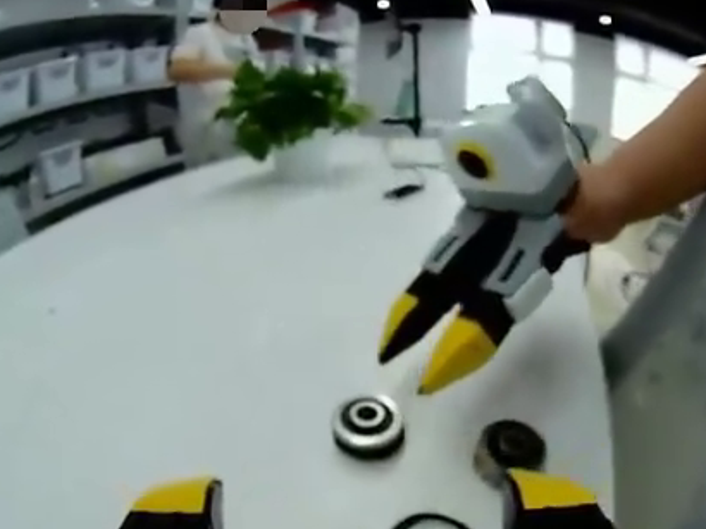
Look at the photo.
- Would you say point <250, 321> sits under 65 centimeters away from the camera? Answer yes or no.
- Yes.
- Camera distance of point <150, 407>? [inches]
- 8.8 inches.
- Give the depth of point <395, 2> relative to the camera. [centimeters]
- 413.5 centimeters.
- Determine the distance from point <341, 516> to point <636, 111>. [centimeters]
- 520.8 centimeters.
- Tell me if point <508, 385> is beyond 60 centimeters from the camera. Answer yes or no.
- No.
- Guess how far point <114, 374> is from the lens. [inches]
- 10.0 inches.
